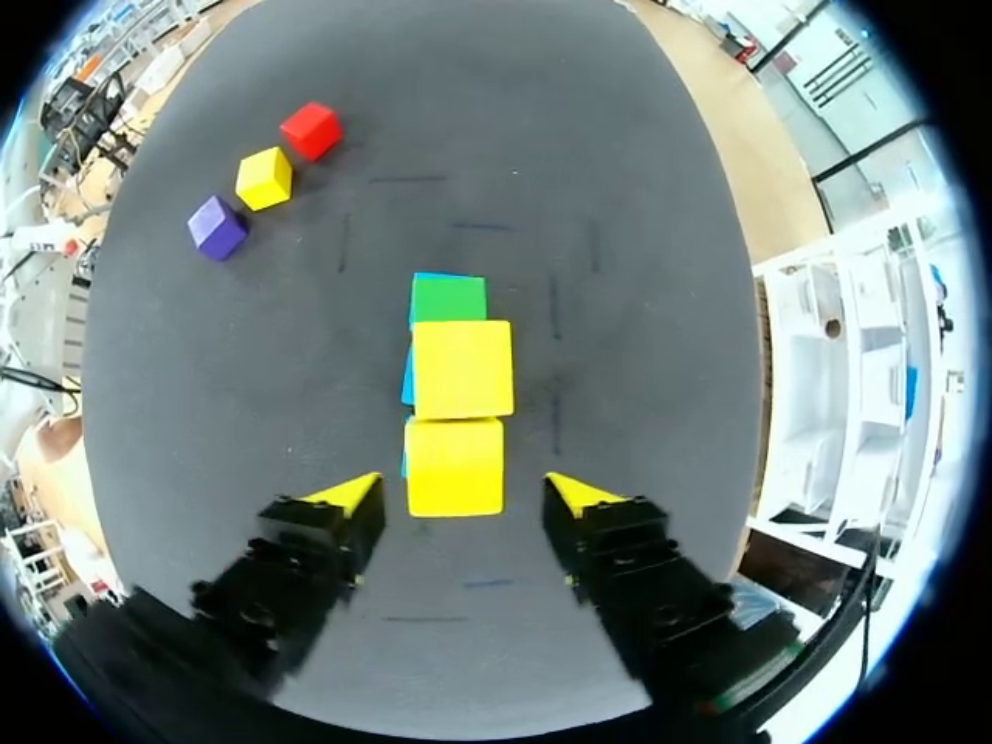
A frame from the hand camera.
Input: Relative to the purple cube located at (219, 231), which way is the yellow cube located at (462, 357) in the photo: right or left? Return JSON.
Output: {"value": "right"}
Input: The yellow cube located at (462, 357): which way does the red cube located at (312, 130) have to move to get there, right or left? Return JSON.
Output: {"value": "right"}
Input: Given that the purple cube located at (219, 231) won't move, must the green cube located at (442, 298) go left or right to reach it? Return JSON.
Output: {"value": "left"}
